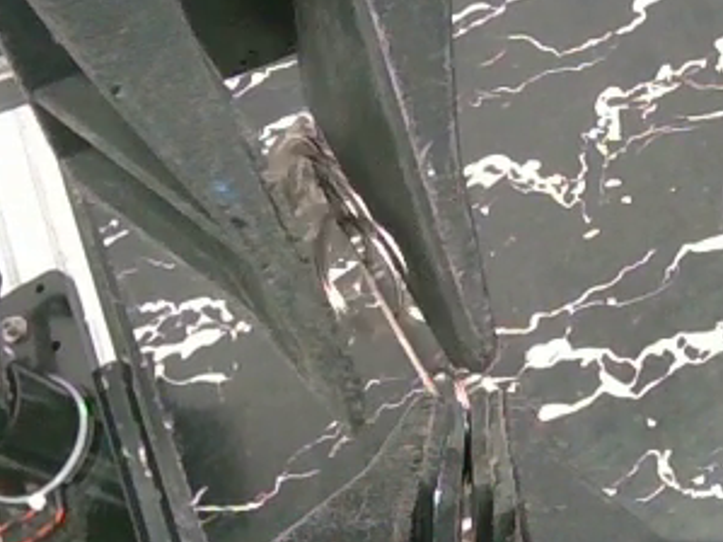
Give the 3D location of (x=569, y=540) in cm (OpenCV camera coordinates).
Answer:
(1.9, 2.4, 8.3)

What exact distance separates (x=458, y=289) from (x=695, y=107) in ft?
1.123

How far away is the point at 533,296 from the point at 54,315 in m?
0.263

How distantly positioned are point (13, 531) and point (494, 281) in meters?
0.268

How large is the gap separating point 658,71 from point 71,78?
0.374 meters

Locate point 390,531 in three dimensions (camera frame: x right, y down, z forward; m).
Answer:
(0.003, 0.024, 0.087)

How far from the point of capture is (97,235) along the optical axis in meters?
0.565

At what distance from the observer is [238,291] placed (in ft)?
0.565

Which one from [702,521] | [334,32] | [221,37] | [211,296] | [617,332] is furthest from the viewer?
[211,296]

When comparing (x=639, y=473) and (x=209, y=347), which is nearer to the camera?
(x=639, y=473)

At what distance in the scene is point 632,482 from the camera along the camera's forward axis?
0.394m

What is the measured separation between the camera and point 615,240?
0.443 m

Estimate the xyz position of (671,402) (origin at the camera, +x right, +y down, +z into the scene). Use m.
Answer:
(0.135, 0.058, 0.402)

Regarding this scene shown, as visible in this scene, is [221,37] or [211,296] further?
[211,296]

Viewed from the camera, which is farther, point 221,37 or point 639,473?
point 639,473

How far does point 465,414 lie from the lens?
136 mm

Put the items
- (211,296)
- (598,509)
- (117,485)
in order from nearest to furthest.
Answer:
(598,509), (117,485), (211,296)

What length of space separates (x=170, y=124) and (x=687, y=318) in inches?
12.93

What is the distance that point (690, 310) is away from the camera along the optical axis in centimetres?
41.5

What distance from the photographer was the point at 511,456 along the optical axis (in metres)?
0.112

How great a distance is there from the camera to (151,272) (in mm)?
539

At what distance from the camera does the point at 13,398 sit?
44.3 centimetres

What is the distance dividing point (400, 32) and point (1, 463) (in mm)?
370
